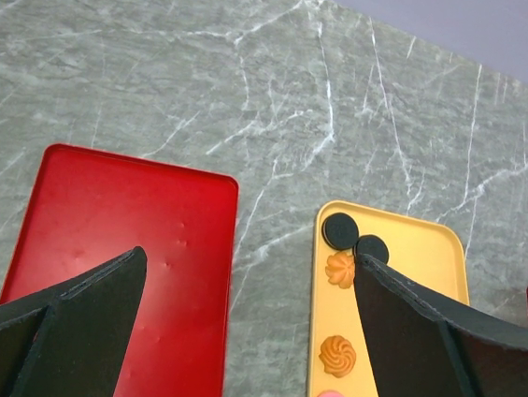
Which way should the camera turn, left or right, for the yellow tray seen at (x=415, y=243) to still be visible after whatever is at the centre of the current view has left the frame? Answer: right
To put the yellow tray seen at (x=415, y=243) dead centre, is aiming the camera a bit more to the left the correct fix? Answer: no
